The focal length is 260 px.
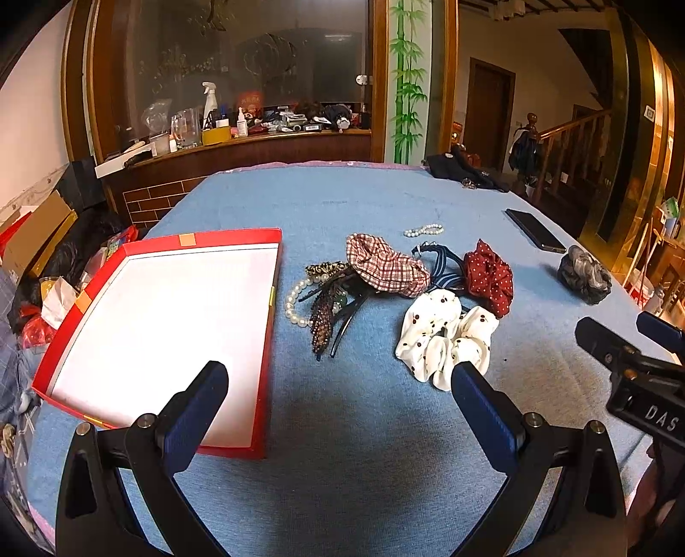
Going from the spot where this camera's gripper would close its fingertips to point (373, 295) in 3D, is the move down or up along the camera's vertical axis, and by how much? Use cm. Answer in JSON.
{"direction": "up", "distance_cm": 2.6}

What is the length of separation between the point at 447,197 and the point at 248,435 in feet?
1.828

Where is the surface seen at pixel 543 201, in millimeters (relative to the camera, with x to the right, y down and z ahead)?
(2261, -952, 2175)

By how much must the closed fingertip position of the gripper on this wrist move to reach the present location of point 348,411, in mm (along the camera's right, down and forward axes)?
(6, 55, 45)

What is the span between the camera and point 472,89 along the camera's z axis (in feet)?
10.144

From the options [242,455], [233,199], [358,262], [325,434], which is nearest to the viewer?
[242,455]

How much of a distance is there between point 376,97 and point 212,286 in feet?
2.649

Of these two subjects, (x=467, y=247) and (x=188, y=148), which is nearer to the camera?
(x=467, y=247)

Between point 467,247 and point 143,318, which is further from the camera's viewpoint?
point 467,247

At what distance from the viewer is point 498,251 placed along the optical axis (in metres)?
0.353

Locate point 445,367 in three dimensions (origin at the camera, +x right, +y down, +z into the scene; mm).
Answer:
(79, 61, 181)

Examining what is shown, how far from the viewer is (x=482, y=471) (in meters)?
0.130

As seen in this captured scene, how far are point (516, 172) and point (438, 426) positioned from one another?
3255mm

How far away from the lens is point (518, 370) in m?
0.193

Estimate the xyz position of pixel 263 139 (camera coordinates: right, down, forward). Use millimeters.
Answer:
(-254, -485, 739)

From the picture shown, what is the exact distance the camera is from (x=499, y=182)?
0.601 m

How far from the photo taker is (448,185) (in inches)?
23.63

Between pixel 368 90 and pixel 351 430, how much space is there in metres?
1.031

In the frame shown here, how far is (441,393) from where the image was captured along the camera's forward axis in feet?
0.604

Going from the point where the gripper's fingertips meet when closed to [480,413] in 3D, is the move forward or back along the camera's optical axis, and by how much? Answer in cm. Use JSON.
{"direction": "back", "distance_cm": 5.5}

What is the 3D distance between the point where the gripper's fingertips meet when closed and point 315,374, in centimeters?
8.0

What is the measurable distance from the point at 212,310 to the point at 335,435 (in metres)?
0.169

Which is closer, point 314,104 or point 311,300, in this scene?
point 311,300

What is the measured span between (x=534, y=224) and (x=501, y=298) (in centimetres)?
34.2

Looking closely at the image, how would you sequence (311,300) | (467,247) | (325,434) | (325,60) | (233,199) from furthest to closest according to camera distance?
(325,60) → (233,199) → (467,247) → (311,300) → (325,434)

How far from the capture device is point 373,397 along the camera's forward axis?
0.184 meters

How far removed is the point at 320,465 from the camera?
144mm
